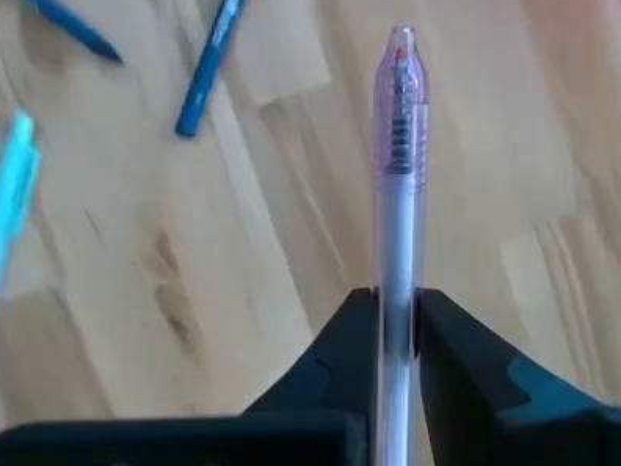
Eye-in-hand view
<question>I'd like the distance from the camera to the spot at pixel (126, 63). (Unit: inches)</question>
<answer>Around 9 inches</answer>
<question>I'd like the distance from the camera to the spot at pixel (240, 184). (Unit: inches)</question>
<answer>Around 9 inches</answer>
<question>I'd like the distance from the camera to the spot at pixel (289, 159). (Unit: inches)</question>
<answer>Around 9 inches</answer>
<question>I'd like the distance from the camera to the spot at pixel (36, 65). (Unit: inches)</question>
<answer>Around 9 inches</answer>
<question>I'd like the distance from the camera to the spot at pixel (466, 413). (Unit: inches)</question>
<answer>Around 3 inches</answer>
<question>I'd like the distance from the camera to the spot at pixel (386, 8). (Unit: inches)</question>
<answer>Around 9 inches</answer>
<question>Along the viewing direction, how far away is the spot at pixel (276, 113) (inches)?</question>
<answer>Around 9 inches</answer>
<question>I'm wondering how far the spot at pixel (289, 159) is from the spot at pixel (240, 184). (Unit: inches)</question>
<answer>Around 1 inch</answer>
